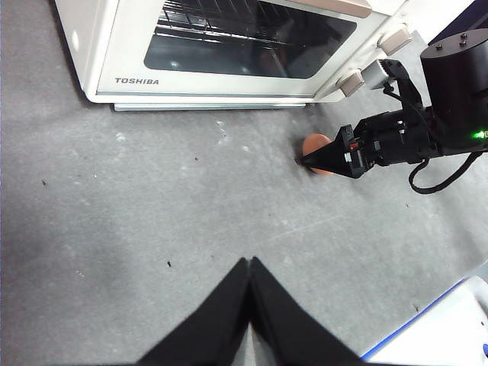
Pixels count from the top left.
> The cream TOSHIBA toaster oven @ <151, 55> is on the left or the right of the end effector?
Horizontally, the cream TOSHIBA toaster oven @ <151, 55> is offset from the gripper to the left.
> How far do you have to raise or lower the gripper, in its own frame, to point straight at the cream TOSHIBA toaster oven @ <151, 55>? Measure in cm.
The up/down move of the end effector in its own frame that lines it up with the cream TOSHIBA toaster oven @ <151, 55> is 7.0 cm up.
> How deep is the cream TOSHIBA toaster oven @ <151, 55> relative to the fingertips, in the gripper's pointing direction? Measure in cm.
Ignoring sideways offset, the cream TOSHIBA toaster oven @ <151, 55> is ahead of the fingertips along the gripper's pointing direction by 21.4 cm.
